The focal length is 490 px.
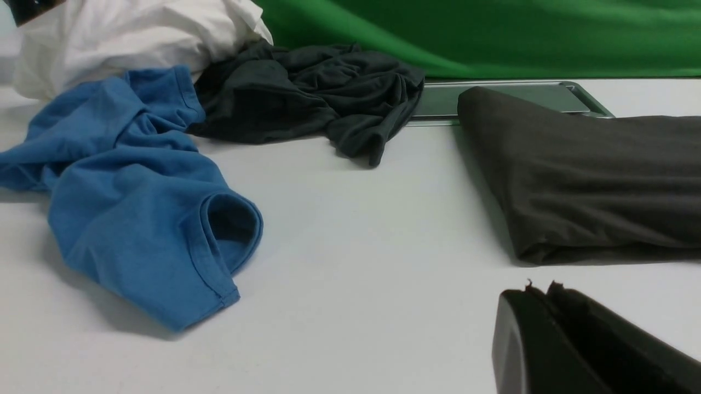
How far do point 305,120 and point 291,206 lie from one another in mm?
132

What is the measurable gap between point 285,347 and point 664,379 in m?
0.238

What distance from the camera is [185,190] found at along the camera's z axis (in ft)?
1.168

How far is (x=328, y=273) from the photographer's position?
1.136 feet

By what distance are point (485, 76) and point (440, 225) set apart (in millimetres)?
330

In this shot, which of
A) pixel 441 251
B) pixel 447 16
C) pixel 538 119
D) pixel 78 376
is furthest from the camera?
pixel 447 16

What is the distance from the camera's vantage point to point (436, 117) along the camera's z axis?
0.560 metres

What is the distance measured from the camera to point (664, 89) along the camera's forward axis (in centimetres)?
62.1

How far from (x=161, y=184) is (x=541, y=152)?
0.977ft

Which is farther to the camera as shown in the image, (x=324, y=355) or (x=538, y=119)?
(x=538, y=119)

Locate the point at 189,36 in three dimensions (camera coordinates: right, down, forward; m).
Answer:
(-0.161, -0.164, 0.490)

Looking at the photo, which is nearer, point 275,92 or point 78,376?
point 78,376

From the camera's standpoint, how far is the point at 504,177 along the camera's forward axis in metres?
0.398

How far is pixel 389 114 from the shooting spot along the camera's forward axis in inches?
20.16

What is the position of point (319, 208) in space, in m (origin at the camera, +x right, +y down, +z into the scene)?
(-0.028, 0.004, 0.412)

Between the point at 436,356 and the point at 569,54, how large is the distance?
1.640 ft

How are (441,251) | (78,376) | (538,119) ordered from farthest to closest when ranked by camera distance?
1. (538,119)
2. (441,251)
3. (78,376)

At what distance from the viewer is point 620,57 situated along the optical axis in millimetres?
638

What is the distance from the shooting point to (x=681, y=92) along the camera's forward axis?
611mm

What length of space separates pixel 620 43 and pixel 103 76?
1.971 ft

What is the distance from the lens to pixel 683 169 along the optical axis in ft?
1.285

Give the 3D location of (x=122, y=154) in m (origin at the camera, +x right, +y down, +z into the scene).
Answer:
(-0.174, -0.037, 0.376)

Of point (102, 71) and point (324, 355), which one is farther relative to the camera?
point (102, 71)
